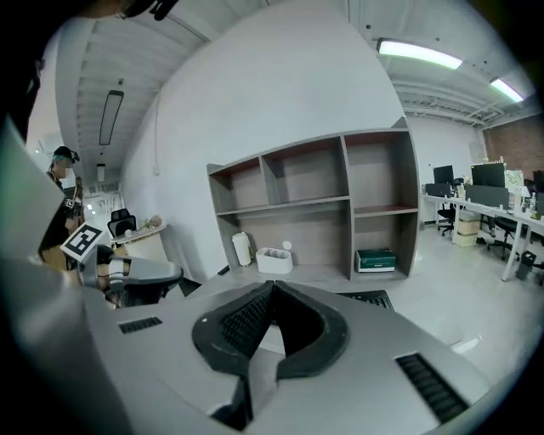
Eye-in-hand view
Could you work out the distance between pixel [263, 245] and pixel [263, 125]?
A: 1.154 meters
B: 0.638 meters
B: 0.638 meters
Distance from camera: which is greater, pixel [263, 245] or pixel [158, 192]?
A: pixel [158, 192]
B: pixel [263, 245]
A: pixel [158, 192]
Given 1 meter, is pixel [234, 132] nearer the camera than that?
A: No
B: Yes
B: Yes
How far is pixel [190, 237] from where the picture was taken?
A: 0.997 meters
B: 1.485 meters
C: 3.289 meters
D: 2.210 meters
A: 0.997 meters
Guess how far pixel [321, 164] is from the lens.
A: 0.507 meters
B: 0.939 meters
A: 0.507 meters
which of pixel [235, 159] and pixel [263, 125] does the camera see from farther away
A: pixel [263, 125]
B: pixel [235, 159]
B: pixel [235, 159]
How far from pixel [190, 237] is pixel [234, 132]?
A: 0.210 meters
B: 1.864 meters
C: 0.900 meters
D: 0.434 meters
C: 0.900 meters
